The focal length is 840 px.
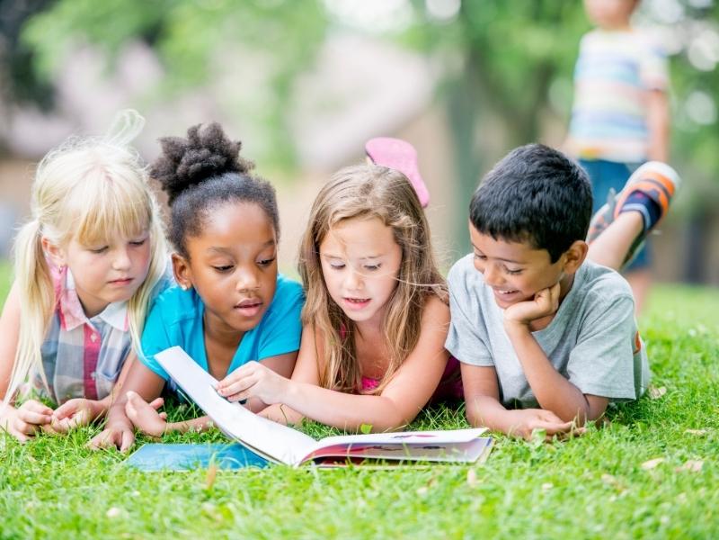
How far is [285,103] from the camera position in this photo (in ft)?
53.3

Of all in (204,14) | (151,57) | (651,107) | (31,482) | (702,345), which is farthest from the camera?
(151,57)

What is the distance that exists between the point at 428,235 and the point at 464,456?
3.82 ft

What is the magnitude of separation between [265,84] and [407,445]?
13.5m

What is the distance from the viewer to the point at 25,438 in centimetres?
353

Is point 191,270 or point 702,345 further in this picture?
point 702,345

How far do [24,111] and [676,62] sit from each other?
16.1 m

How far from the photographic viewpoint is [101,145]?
4098 millimetres

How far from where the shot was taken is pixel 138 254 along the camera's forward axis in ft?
12.6

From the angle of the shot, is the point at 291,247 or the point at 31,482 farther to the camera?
the point at 291,247

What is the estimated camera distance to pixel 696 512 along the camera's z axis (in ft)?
8.10

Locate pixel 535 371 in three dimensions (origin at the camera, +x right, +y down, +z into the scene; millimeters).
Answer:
(689, 397, 3279)

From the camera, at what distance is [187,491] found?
2.79 meters

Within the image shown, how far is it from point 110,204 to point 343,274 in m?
1.10

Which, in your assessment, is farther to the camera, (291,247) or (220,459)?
(291,247)

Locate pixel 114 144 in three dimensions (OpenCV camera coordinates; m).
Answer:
(-1.24, -0.63, 4.22)

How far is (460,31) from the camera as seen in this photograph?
13.6 m

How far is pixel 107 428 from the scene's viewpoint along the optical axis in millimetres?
3531

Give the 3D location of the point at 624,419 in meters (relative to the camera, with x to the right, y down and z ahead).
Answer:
(1.13, 0.64, 3.58)

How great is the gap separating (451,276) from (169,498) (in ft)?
5.30

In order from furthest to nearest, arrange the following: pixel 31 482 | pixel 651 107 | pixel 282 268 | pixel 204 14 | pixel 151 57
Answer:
1. pixel 151 57
2. pixel 204 14
3. pixel 282 268
4. pixel 651 107
5. pixel 31 482

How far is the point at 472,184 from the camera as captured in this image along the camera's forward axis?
48.3 feet

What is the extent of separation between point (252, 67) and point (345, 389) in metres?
13.8
